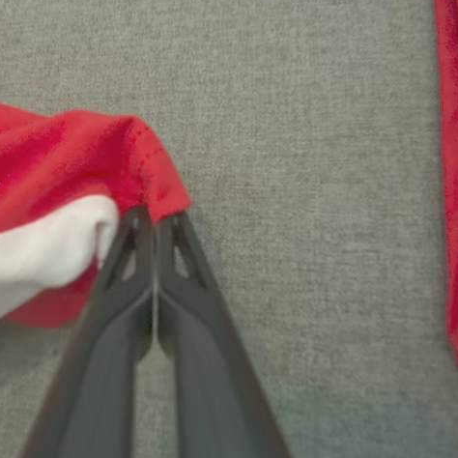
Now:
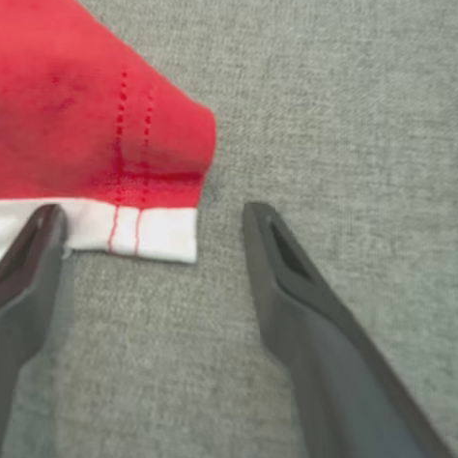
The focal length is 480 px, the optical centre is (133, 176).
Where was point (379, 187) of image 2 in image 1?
[317, 307]
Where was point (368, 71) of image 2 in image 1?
[306, 187]
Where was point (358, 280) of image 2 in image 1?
[303, 396]
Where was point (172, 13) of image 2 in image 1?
hidden
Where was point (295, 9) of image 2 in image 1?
[238, 123]
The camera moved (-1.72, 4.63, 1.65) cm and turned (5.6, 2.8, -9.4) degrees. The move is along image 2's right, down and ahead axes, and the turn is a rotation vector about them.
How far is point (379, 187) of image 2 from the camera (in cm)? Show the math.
Same point in image 1: (317, 307)
Lens distortion: small
Corrected for the turn = (317, 307) rotated by (-5.6, -2.8, 9.4) degrees = (269, 383)
Disparity in y = 383 − 187 = 196 px
Pixels from centre = 383 − 176 = 207 px
Depth = (focal length × move down − pixels from centre × move ahead) / disparity = (480 × 4.63 − 207 × 1.65) / 196 = (2222.4 − 341.55) / 196 = 1880.85 / 196 = 9.6 cm
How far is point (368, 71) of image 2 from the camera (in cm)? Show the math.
Same point in image 1: (306, 187)
Lens distortion: small
Corrected for the turn = (306, 187) rotated by (-5.6, -2.8, 9.4) degrees = (274, 260)
Disparity in y = 260 − 71 = 189 px
Pixels from centre = 260 − 176 = 84 px
Depth = (focal length × move down − pixels from centre × move ahead) / disparity = (480 × 4.63 − 84 × 1.65) / 189 = (2222.4 − 138.6) / 189 = 2083.8 / 189 = 11.0 cm
